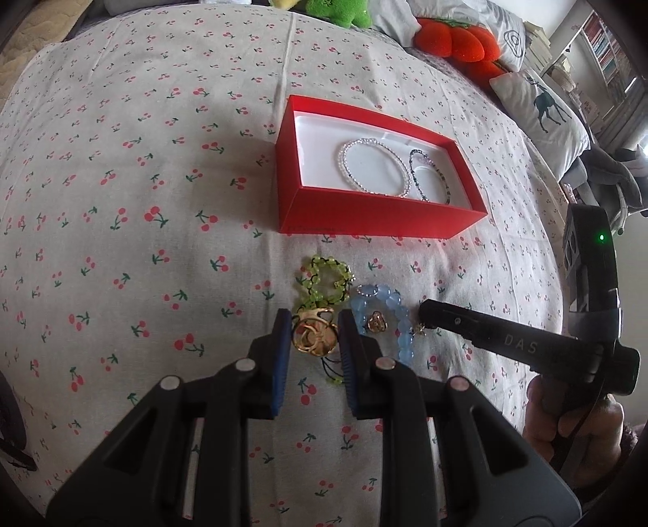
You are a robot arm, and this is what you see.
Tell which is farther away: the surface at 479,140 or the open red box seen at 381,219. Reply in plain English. Between the surface at 479,140 and the open red box seen at 381,219, the object deeper in the scene is the surface at 479,140.
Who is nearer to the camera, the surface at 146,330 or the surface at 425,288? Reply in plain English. In this photo, of the surface at 146,330 and the surface at 425,288, the one closer to the camera is the surface at 146,330.
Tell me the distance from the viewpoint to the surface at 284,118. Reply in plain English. The depth at the surface at 284,118 is 6.9 in.
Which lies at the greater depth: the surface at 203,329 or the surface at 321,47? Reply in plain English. Between the surface at 321,47 and the surface at 203,329, the one that lies farther from the camera is the surface at 321,47.
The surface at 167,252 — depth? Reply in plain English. From the viewpoint of this photo, the surface at 167,252 is 5.5 in away.
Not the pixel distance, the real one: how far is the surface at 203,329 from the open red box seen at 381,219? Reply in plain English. Measured point to point, the surface at 203,329 and the open red box seen at 381,219 are 5.6 in apart.
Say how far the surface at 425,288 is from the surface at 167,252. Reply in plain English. The distance of the surface at 425,288 from the surface at 167,252 is about 7.8 in.
